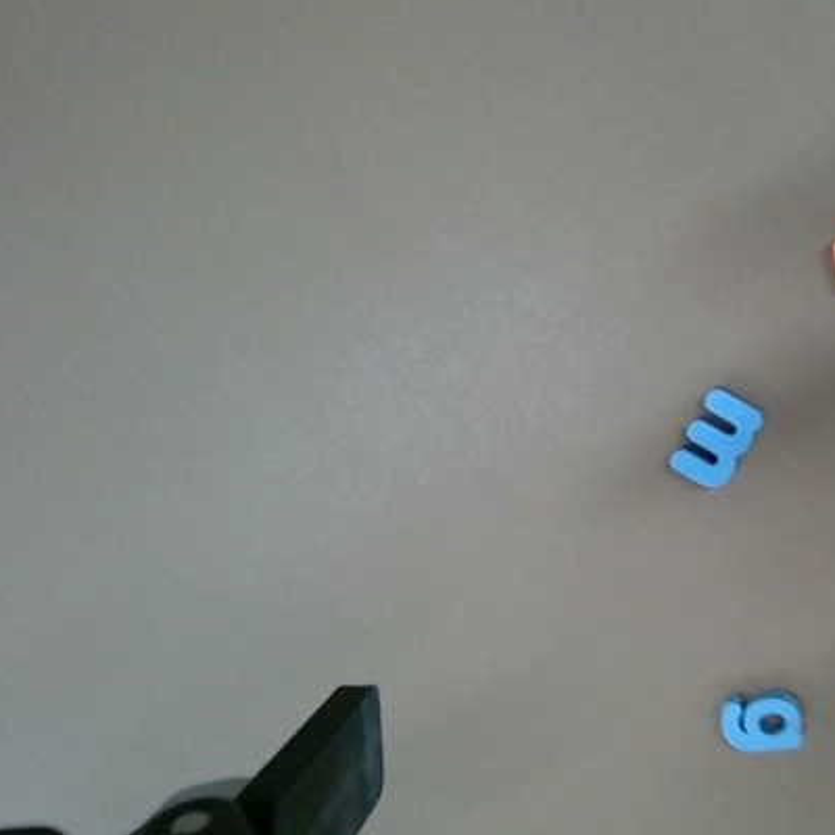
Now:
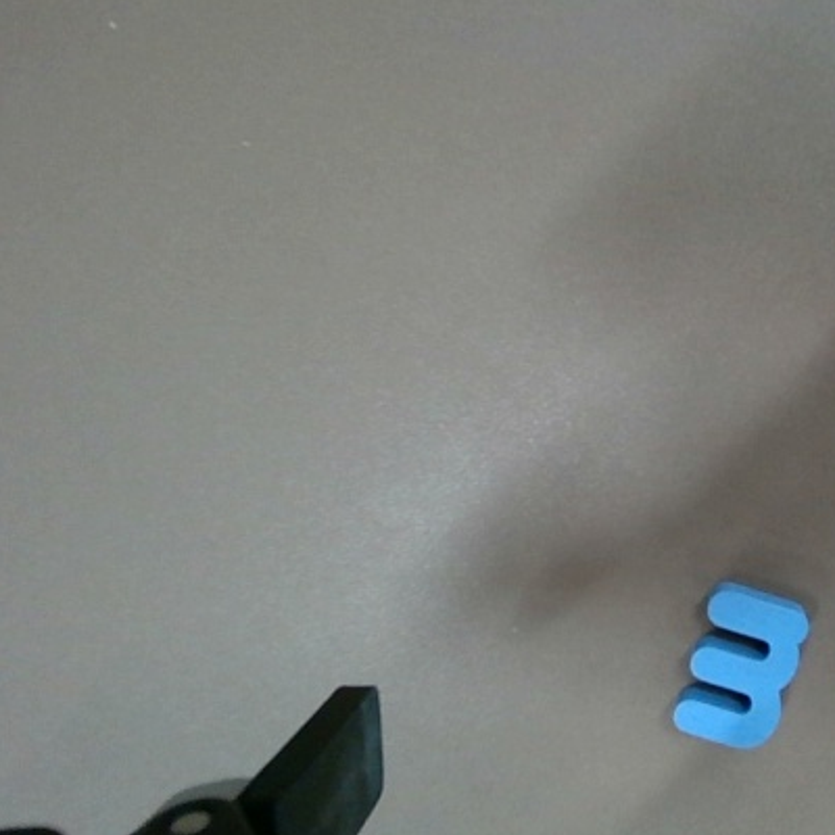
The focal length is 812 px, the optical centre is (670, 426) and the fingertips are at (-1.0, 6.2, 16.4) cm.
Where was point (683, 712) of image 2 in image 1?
[677, 457]
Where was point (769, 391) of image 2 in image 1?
[772, 279]
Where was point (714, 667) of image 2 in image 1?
[701, 435]
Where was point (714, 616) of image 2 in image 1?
[708, 404]
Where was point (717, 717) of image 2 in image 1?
[696, 464]
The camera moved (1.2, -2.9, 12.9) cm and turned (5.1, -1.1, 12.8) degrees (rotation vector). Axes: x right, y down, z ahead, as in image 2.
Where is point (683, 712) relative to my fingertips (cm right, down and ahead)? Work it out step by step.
Match in image 1: (677, 457)
Lens distortion: small
With the camera's turn undone = (677, 457) rotated by (-5.1, 1.1, -12.8) degrees = (707, 525)
Shift in y = 525 - 712 = -187 px
Pixels from centre = 525 - 426 = 99 px
Depth = (focal length · move down - pixels from centre · move ahead) / shift = (812 · (-2.9) - 99 · 12.9) / (-187) = (-2354.8 - 1277.1) / (-187) = -3631.9 / (-187) = 19.4 cm
Right of the camera = (x - centre x) · depth / focal length = (683 - 670) · 19.4 / 812 = 0.3 cm
Down from the camera = (y - centre y) · depth / focal length = (712 - 426) · 19.4 / 812 = 6.8 cm
From the fingertips = (right, down, depth) - fingertips = (0.3, 6.8, 19.4) - (-1.0, 6.2, 16.4) = (1.3, 0.6, 3.0) cm
Between the fingers? no
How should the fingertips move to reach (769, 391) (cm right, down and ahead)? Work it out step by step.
Match in image 1: (772, 279)
Lens distortion: small
With the camera's turn undone = (772, 279) rotated by (-5.1, 1.1, -12.8) degrees = (760, 331)
Shift in y = 331 - 391 = -60 px
Pixels from centre = 331 - 426 = -95 px
Depth = (focal length · move down - pixels from centre · move ahead) / shift = (812 · (-2.9) - (-95) · 12.9) / (-60) = (-2354.8 - (-1225.5)) / (-60) = -1129.3 / (-60) = 18.8 cm
Right of the camera = (x - centre x) · depth / focal length = (769 - 670) · 18.8 / 812 = 2.3 cm
Down from the camera = (y - centre y) · depth / focal length = (391 - 426) · 18.8 / 812 = -0.8 cm
From the fingertips = (right, down, depth) - fingertips = (2.3, -0.8, 18.8) - (-1.0, 6.2, 16.4) = (3.3, -7.0, 2.4) cm
Between the fingers? no
